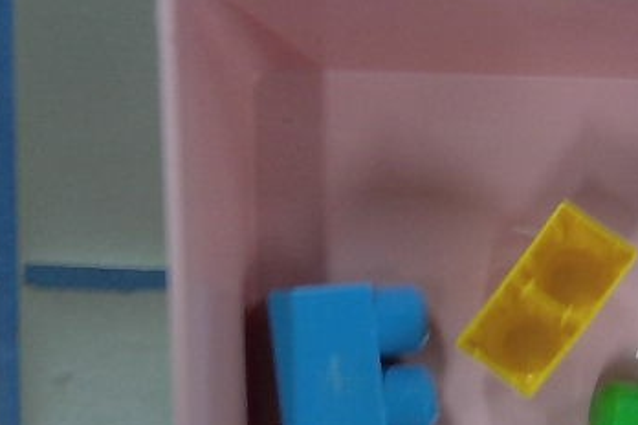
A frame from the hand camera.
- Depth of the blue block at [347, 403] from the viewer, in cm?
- 34.7 cm.
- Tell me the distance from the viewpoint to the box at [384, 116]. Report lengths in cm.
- 38.5 cm.
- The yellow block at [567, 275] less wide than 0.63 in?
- No.
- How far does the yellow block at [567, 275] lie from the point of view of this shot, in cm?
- 35.7 cm.
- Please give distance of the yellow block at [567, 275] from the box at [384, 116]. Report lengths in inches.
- 4.4 in.
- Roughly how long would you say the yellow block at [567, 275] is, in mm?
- 77 mm.
